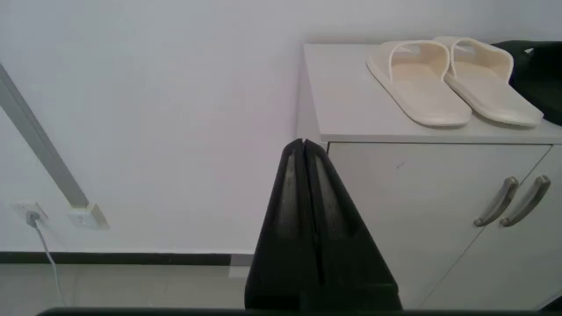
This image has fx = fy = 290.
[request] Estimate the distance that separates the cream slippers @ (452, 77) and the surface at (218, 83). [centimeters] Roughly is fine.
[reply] Straight line: 36 cm.
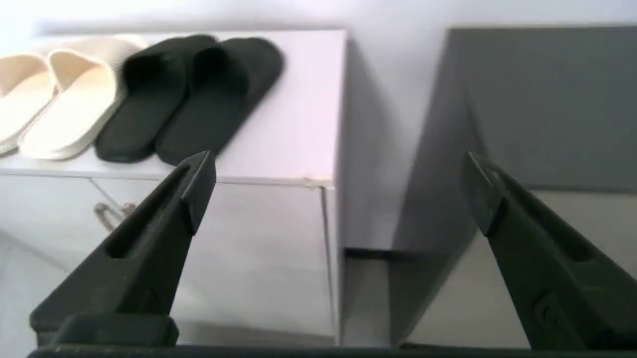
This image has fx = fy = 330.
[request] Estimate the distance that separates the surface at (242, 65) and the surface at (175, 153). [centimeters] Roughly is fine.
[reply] Straight line: 13 cm.
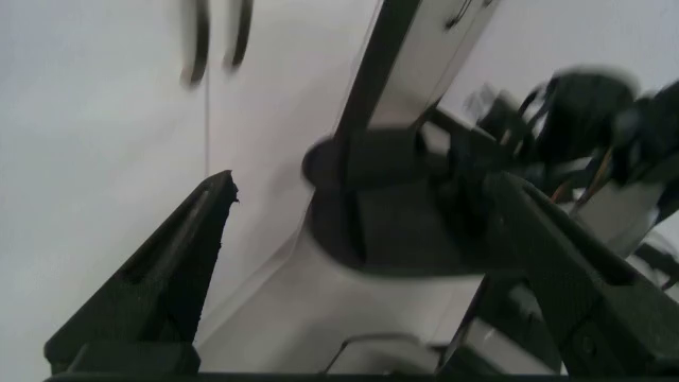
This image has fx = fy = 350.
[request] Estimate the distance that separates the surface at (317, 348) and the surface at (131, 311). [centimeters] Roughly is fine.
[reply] Straight line: 77 cm.
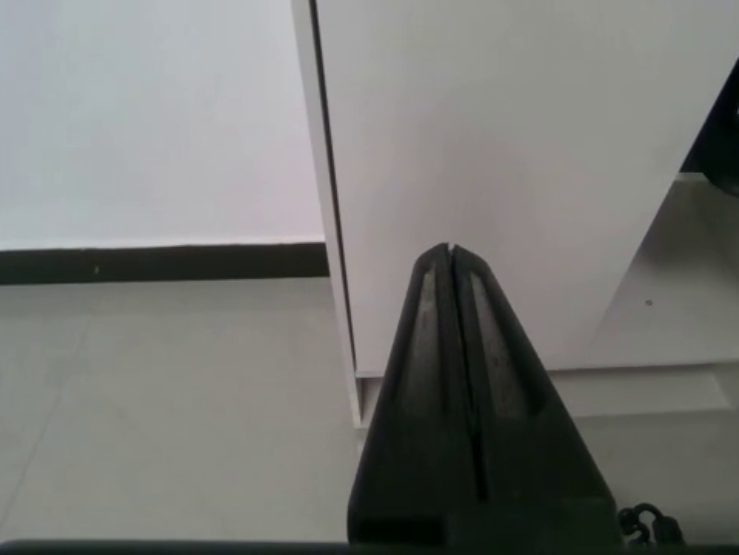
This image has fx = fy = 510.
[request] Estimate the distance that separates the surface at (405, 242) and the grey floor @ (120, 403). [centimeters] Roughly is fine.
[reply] Straight line: 44 cm.
